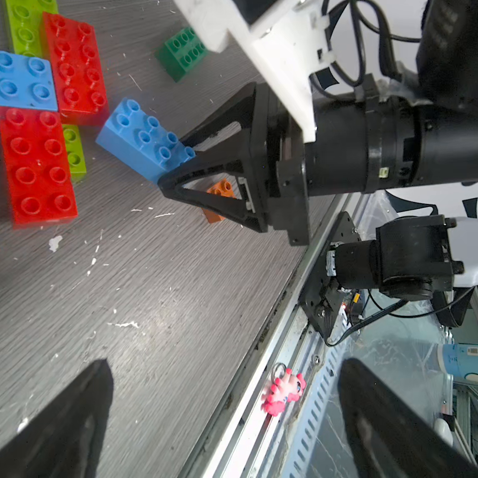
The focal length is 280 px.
From the camera's point of view, which is nearer: the lime brick at <28, 1> or the red lego brick at <31, 129>?

the red lego brick

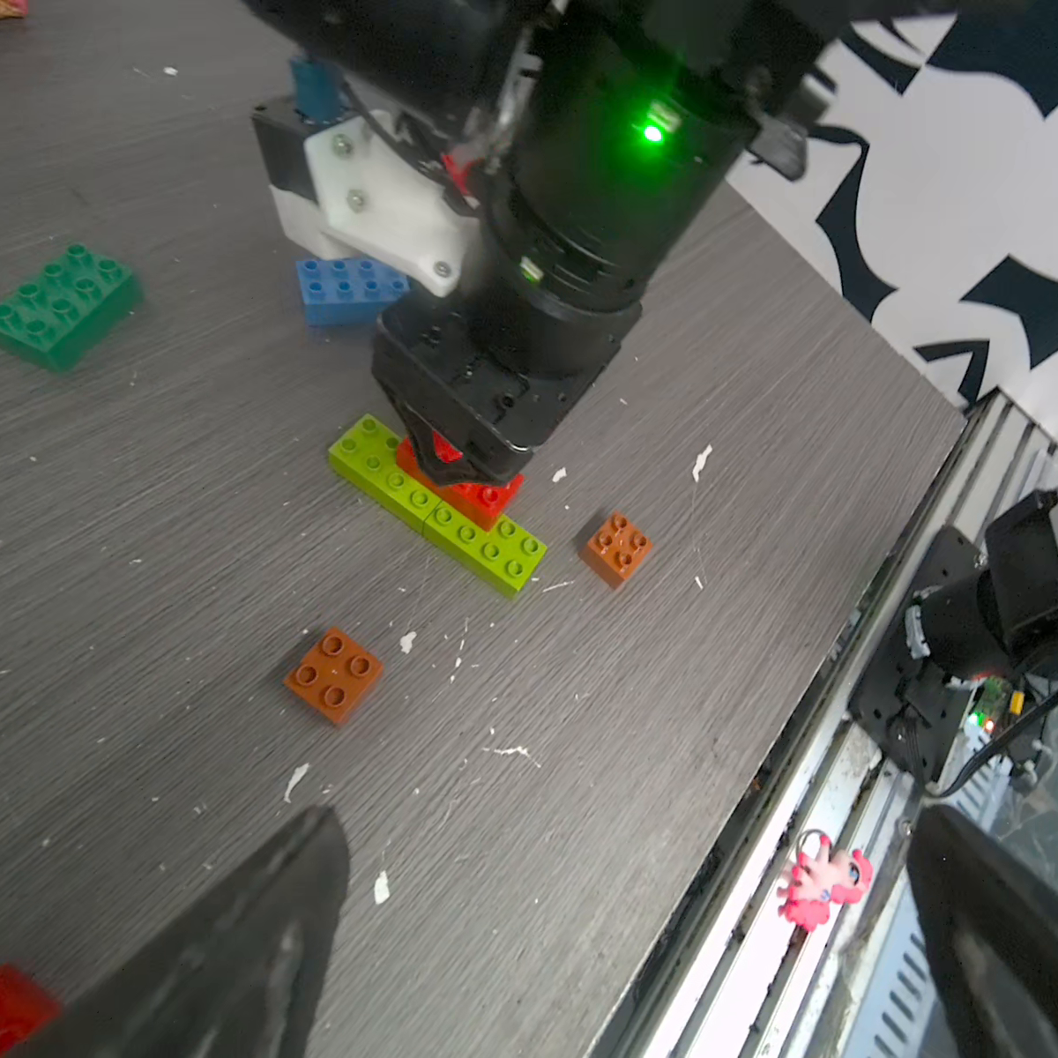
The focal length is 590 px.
From the camera's point of view, which is nearer: the orange-brown brick at <339, 670> or the blue brick at <351, 288>?

the orange-brown brick

